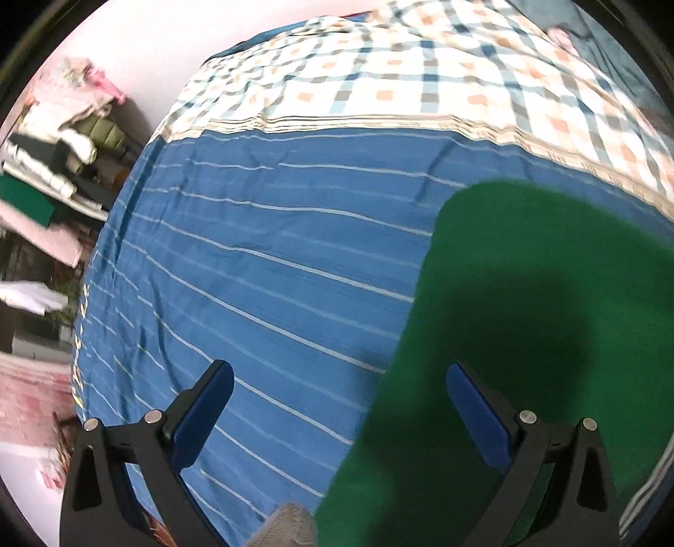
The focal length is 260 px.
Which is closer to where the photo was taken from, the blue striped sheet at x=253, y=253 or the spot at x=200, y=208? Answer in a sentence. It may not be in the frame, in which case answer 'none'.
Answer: Of the blue striped sheet at x=253, y=253 and the spot at x=200, y=208, the camera is closer to the blue striped sheet at x=253, y=253.
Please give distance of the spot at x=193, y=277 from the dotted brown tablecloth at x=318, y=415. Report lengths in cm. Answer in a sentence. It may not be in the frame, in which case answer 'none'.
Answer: none
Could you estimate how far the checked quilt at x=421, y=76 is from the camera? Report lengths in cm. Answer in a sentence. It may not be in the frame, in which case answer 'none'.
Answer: The checked quilt at x=421, y=76 sits 30.1 centimeters from the camera.
